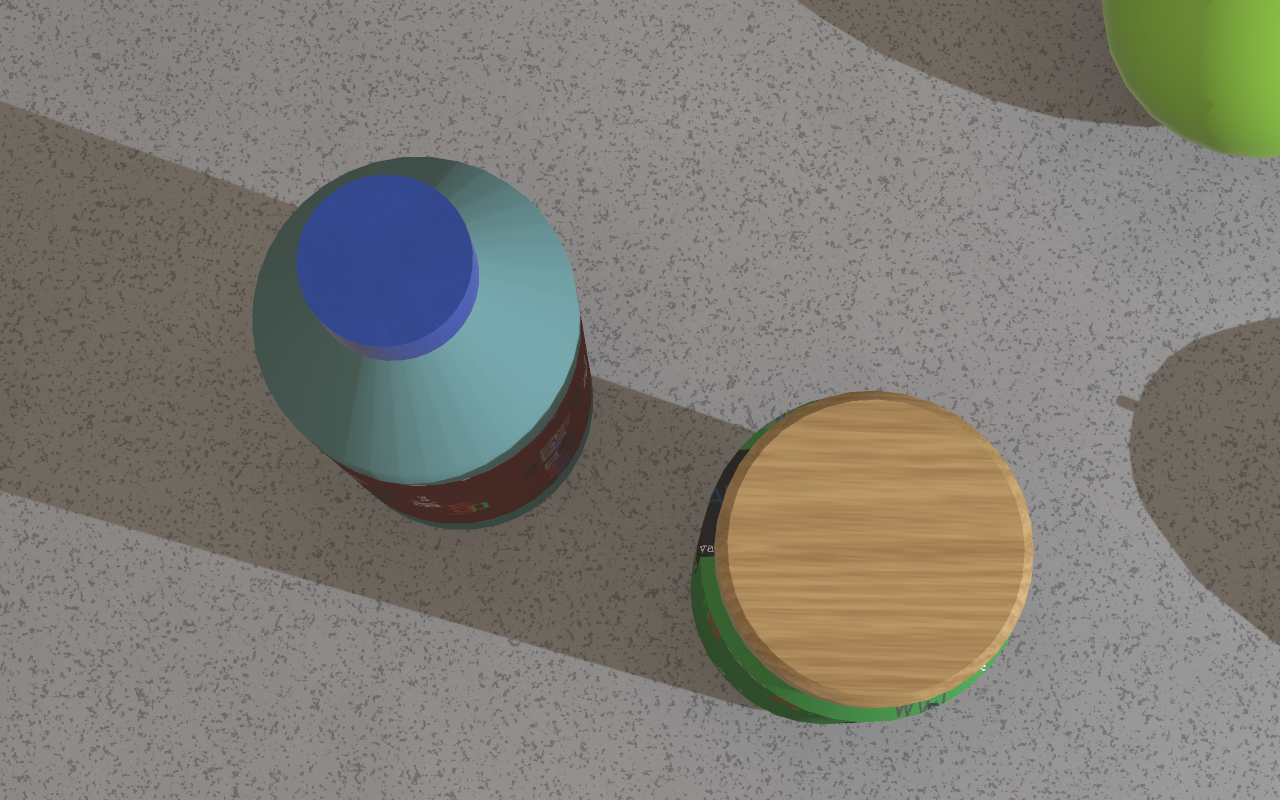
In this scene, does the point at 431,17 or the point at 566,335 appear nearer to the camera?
the point at 566,335

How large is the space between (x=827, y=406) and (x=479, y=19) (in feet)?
0.597

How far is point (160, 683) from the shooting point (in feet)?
1.567

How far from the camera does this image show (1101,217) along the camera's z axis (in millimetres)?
495

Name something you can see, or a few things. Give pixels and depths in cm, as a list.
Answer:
- bottle (428,340): 34.5 cm

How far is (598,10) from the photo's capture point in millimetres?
504

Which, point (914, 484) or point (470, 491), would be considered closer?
point (914, 484)

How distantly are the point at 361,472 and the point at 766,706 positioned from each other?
0.113 m

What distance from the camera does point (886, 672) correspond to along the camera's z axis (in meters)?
0.360

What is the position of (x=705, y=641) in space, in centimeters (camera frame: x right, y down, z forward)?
(1.5, 5.4, 45.3)

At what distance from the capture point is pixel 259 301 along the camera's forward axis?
1.262ft

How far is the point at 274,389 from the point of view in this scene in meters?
0.383

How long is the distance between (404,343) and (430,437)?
0.123ft

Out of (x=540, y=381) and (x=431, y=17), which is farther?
(x=431, y=17)

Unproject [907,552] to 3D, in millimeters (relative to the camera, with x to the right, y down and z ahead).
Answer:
(48, 27, 364)

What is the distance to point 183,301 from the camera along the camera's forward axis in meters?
0.493

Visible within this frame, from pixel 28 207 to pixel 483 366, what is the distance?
0.183 meters

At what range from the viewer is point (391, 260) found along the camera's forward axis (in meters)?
0.343
